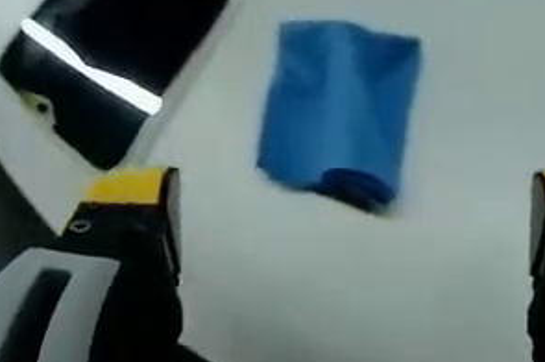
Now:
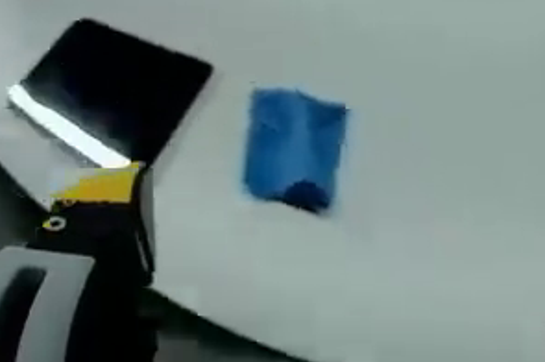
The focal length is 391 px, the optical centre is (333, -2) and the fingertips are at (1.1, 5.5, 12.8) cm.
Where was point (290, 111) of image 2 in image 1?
[329, 50]
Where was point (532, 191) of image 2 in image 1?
out of view
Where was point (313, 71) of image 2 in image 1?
out of view
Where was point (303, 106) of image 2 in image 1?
[350, 42]
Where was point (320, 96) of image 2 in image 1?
[375, 28]
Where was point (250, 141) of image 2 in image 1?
[270, 102]
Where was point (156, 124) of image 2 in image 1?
[158, 69]
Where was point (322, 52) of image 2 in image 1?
out of view
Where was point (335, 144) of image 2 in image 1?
[403, 98]
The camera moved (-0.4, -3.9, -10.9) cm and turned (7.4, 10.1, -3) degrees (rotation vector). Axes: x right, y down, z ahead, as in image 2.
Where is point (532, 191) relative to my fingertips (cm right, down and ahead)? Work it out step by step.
Same point in image 1: out of view, so can't triangulate
Depth by eye ≈ 25.9 cm
Right of the camera ≈ 16.2 cm
Down from the camera ≈ 15.7 cm
Offset = (right, down, depth) − fingertips = (16.2, 15.7, 25.9) − (1.1, 5.5, 12.8) = (15.1, 10.2, 13.1) cm
Would closing now pinch that exact spot? no
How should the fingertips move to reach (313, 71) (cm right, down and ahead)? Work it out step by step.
Same point in image 1: out of view, so can't triangulate
Depth by eye ≈ 37.0 cm
Right of the camera = (x − centre x) × depth ÷ focal length = (313 − 333) × 37.0 ÷ 391 = -1.9 cm
Down from the camera = (y − centre y) × depth ÷ focal length = (71 − (-2)) × 37.0 ÷ 391 = 6.9 cm
Offset = (right, down, depth) − fingertips = (-1.9, 6.9, 37.0) − (1.1, 5.5, 12.8) = (-3.0, 1.4, 24.2) cm
Would closing now pinch that exact spot? no
